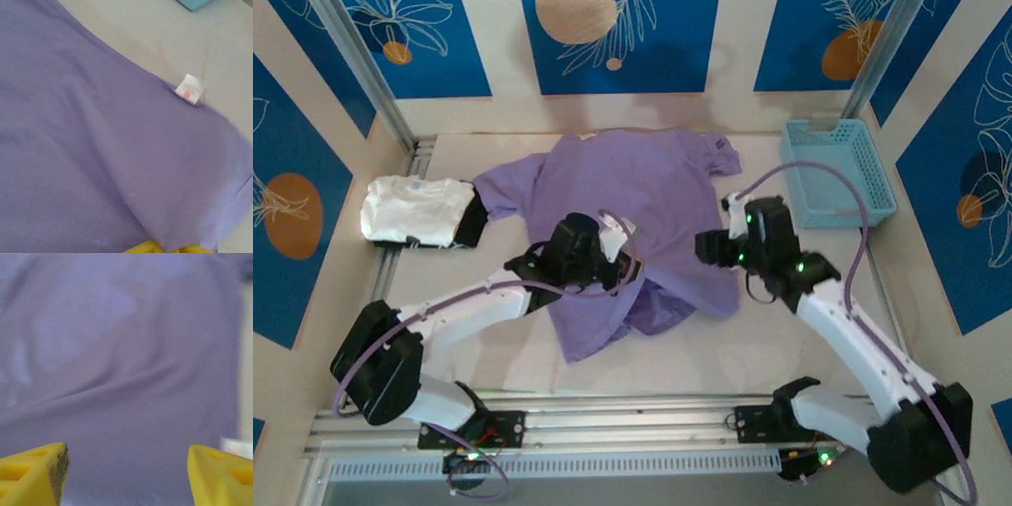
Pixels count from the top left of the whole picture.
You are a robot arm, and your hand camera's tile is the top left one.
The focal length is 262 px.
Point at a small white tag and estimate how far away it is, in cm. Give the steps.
Position in the image: (190, 89)
Opposite edges: (180, 82), (201, 94)
Span in the image = √((201 − 180)² + (94 − 82)²) = 24 px
Actual span ≈ 3.1 cm
Depth = focal length × actual span ÷ span in the image = 262 × 3.1 ÷ 24 = 33.8 cm
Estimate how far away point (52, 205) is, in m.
0.24
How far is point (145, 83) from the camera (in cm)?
33.5
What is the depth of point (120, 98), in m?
0.32
